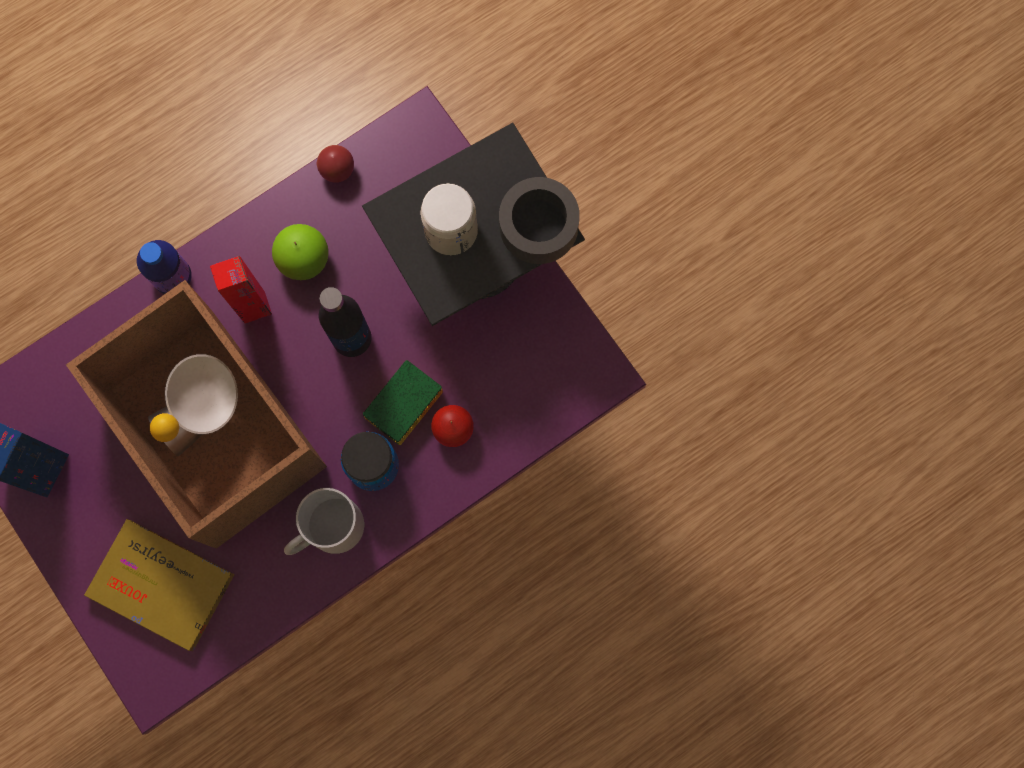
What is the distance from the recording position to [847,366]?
110.64 inches

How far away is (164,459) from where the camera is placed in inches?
80.88

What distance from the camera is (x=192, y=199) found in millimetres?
2892

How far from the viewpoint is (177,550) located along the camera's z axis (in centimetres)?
200.6

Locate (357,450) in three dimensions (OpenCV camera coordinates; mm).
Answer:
(-219, 94, 1962)

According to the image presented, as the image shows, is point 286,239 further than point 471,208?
Yes

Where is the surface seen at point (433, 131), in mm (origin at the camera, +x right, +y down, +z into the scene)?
(-122, -392, 2156)

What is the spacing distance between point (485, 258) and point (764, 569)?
1.092 metres

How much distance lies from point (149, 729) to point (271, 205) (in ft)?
2.615

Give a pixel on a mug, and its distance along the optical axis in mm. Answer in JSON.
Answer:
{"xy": [327, 523], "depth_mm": 2033}

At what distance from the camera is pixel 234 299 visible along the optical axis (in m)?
1.972

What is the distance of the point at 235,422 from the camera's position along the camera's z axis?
81.28 inches

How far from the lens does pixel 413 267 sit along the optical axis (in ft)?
6.386

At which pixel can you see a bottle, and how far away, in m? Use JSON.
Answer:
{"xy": [344, 323], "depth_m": 1.928}

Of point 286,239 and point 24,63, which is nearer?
point 286,239

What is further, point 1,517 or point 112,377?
point 1,517

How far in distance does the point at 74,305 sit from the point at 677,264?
4.076 feet

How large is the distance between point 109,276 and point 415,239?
3.746 ft

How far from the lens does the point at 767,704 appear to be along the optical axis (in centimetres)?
268.0
